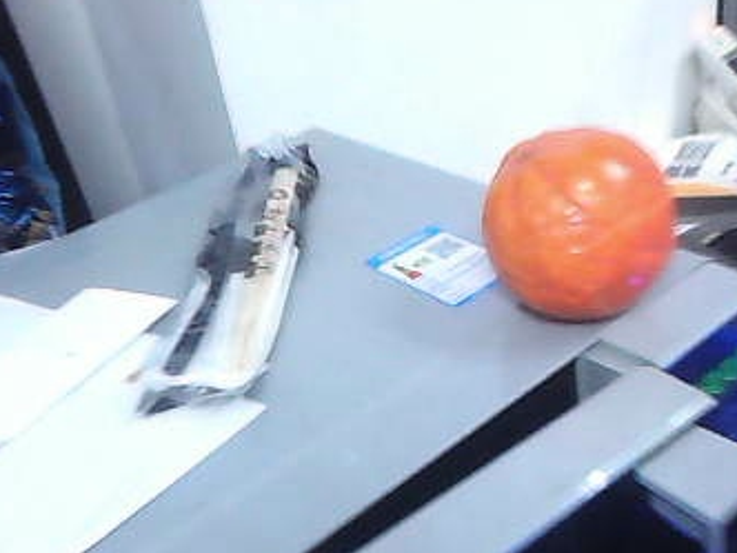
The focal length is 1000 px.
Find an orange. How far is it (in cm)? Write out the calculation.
Location: (580, 220)
Endpoints: (579, 127), (579, 323)
Size in the image = 323 - 127 = 196 px
Real size ~ 7.5 cm
Distance = focal length * real size / size in the image = 1000 * 7.5 / 196 = 38.3 cm
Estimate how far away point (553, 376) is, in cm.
38.6
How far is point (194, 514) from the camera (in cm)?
34.0
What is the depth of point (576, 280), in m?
0.375
